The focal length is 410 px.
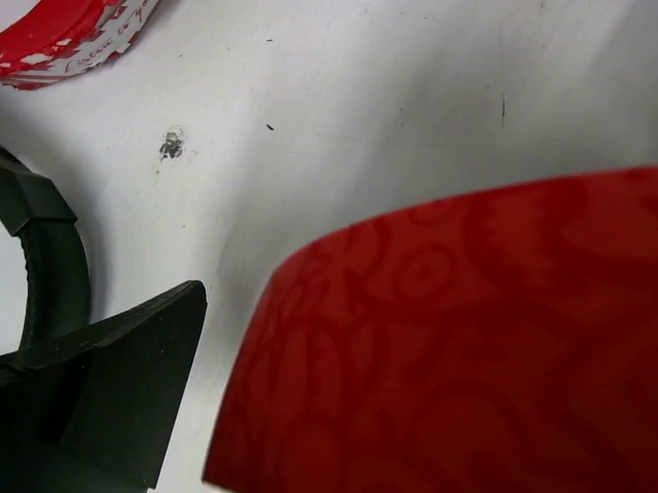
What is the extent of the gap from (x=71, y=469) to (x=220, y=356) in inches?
3.58

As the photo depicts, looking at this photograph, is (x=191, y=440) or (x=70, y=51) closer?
(x=70, y=51)

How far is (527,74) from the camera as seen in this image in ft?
0.473

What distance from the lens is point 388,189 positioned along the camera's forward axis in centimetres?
15.4

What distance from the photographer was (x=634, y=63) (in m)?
0.139

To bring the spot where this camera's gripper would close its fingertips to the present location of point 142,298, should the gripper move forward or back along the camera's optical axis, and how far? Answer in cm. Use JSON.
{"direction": "forward", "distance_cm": 2.3}

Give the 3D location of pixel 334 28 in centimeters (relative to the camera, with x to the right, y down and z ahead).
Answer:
(0.2, -8.5, 15.4)

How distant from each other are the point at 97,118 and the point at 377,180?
0.122 metres

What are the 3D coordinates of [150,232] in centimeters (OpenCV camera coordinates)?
(-7.5, -0.7, 17.0)

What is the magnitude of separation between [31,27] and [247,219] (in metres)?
0.101

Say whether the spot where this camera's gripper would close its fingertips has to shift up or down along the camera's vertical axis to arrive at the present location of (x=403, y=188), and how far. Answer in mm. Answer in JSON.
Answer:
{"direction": "up", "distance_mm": 40}

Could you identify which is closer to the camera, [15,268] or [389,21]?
[389,21]

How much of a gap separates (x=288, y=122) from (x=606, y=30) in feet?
0.385

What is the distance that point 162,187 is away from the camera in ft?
0.550

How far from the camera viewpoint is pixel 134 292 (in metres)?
0.172

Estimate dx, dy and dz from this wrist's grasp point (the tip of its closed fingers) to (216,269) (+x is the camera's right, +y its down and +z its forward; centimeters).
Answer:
(-4.0, -0.9, 1.7)

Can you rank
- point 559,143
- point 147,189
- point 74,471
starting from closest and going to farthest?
point 74,471
point 559,143
point 147,189

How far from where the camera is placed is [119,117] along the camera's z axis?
0.169 meters

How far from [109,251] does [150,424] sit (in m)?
0.092

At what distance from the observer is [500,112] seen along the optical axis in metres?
0.146

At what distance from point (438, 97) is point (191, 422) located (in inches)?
6.53

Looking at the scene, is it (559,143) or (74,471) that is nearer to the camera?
(74,471)

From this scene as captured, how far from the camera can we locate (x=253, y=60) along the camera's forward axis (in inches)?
6.26

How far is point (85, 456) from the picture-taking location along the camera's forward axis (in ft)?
0.261

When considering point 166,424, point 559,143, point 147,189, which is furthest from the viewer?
point 147,189

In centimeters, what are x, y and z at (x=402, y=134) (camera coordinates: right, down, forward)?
(2.8, -4.4, 15.2)

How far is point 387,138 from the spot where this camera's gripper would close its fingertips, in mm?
66
